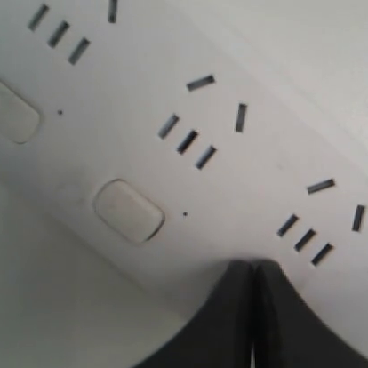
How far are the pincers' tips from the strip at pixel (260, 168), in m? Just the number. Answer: 0.041
